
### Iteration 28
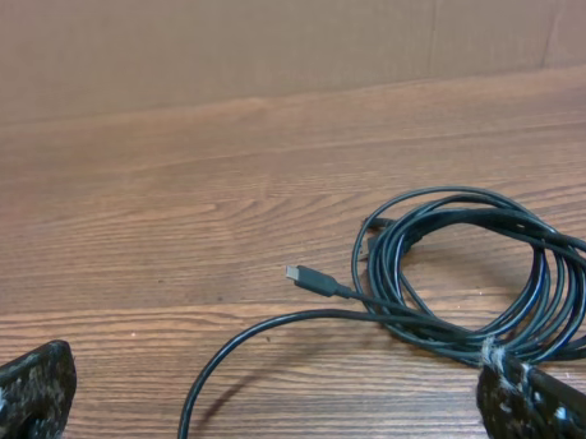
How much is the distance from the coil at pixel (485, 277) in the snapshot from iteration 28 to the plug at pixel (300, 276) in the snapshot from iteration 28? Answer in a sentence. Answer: The straight-line distance between the coil at pixel (485, 277) in the snapshot from iteration 28 and the plug at pixel (300, 276) in the snapshot from iteration 28 is 14.0 cm.

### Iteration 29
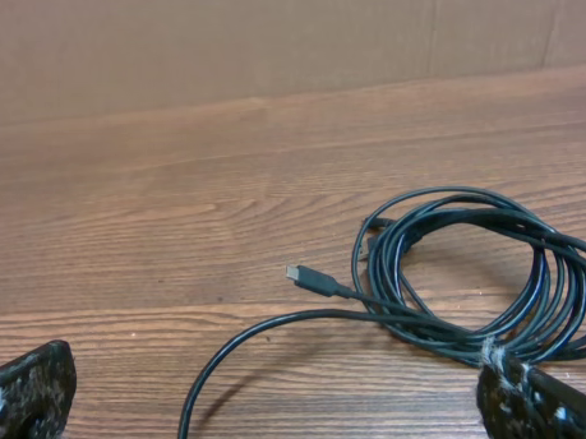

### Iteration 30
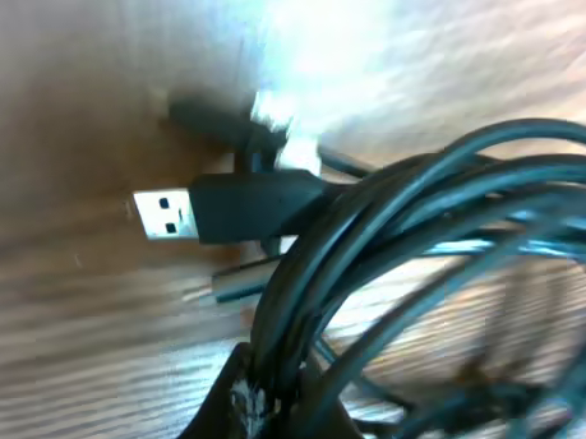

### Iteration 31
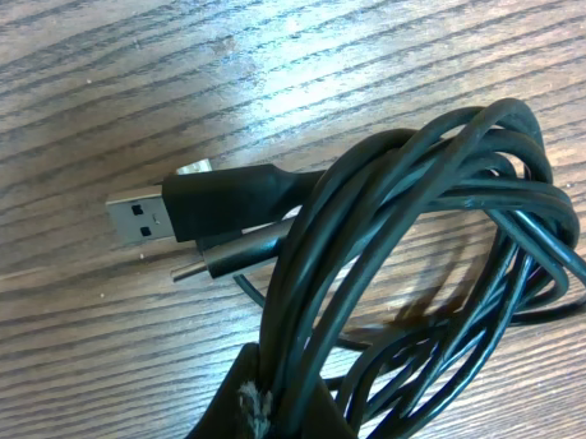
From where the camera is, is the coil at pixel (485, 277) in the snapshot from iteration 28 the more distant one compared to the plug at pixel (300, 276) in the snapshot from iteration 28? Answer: yep
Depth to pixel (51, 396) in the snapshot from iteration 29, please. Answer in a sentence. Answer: Along the camera's viewing axis, pixel (51, 396) in the snapshot from iteration 29 is 8.4 cm out.
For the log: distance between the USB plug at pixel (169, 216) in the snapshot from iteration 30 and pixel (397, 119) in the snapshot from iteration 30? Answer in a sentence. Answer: The actual distance between the USB plug at pixel (169, 216) in the snapshot from iteration 30 and pixel (397, 119) in the snapshot from iteration 30 is close to 6.8 cm.
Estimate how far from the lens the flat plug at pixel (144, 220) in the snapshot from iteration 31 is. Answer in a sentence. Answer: The flat plug at pixel (144, 220) in the snapshot from iteration 31 has a depth from the camera of 13.1 cm.
